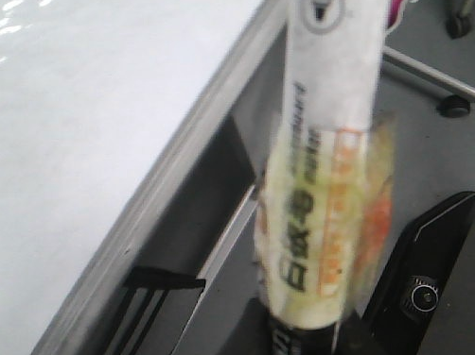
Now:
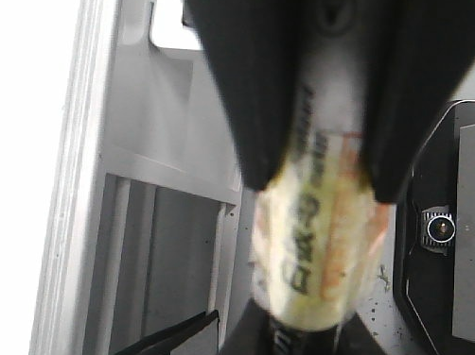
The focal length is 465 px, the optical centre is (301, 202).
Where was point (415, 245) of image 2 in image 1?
[393, 304]
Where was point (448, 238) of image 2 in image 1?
[428, 309]
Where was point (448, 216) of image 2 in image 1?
[435, 289]
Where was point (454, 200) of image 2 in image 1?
[446, 277]
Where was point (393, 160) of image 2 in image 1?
moved
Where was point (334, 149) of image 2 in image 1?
moved
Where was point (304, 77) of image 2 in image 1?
moved
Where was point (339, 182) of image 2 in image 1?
moved
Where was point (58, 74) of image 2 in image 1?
out of view
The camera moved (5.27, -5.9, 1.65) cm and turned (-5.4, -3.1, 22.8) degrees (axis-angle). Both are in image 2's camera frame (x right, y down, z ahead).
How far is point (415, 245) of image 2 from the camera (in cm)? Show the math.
In image 1: (393, 304)
Lens distortion: small
With the camera's turn undone = (393, 304) rotated by (5.4, 3.1, -22.8) degrees = (442, 213)
Shift in y = 213 - 245 = -32 px
Pixels from centre = 213 - 202 = 11 px
Depth = (focal length * move down - pixels from centre * move ahead) / shift = (465 * (-5.9) - 11 * 1.65) / (-32) = (-2743.5 - 18.15) / (-32) = -2761.65 / (-32) = 86.3 cm
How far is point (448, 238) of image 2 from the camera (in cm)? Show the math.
In image 1: (428, 309)
Lens distortion: small
With the camera's turn undone = (428, 309) rotated by (5.4, 3.1, -22.8) degrees = (477, 204)
Shift in y = 204 - 238 = -34 px
Pixels from centre = 204 - 202 = 2 px
Depth = (focal length * move down - pixels from centre * move ahead) / shift = (465 * (-5.9) - 2 * 1.65) / (-34) = (-2743.5 - 3.3) / (-34) = -2746.8 / (-34) = 80.8 cm
